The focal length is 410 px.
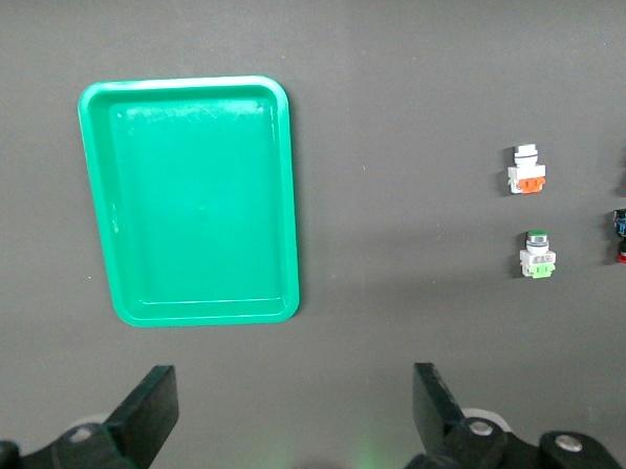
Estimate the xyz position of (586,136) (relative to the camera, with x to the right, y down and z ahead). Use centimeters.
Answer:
(37.0, -13.2, 53.7)

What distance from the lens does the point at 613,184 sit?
0.552 metres

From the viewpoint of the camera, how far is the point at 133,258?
58.1 cm

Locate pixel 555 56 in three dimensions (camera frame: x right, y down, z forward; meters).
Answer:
(0.312, -0.229, 0.513)

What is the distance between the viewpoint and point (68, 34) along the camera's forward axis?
20.34 inches

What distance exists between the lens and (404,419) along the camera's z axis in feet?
2.131

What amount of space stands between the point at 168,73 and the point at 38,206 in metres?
0.262

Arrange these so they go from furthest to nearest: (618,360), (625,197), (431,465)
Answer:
(618,360) → (625,197) → (431,465)

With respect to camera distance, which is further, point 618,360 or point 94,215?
point 618,360

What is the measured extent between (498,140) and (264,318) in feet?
1.326

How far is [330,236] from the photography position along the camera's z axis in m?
0.576

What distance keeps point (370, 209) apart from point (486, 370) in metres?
0.320

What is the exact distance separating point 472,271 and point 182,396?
48.6cm

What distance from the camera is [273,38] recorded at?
514 millimetres

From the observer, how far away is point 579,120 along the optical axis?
53.2cm

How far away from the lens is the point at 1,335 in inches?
24.45

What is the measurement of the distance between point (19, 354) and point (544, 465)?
0.748m

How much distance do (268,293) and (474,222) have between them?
0.311 m

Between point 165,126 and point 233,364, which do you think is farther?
point 233,364

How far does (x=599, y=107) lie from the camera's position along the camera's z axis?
1.731ft

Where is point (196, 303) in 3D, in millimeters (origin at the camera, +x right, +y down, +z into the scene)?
(-171, 102, 599)

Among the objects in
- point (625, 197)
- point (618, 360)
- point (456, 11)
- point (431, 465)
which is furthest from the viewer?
point (618, 360)
